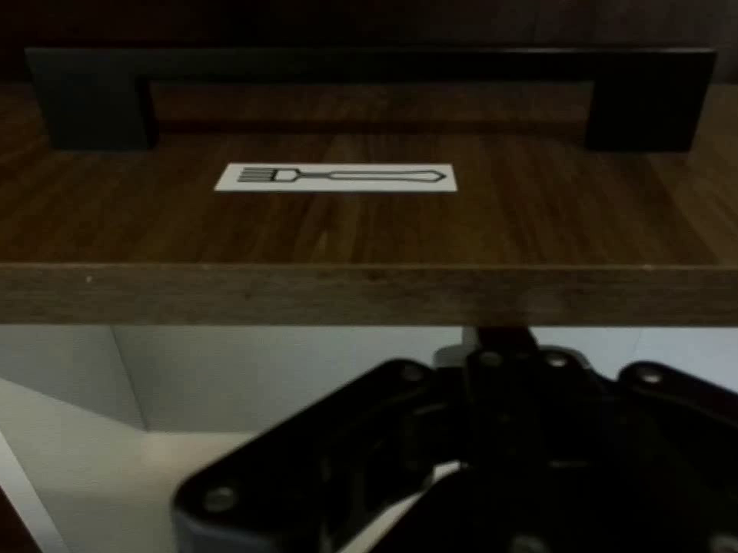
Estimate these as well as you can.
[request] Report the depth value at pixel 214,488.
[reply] Approximately 8.8 cm.
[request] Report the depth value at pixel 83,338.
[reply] Approximately 26.0 cm.
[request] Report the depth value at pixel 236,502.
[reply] Approximately 8.4 cm.
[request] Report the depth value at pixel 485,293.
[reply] Approximately 13.6 cm.
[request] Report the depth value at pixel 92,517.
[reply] Approximately 26.9 cm.
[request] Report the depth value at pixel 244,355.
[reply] Approximately 30.8 cm.
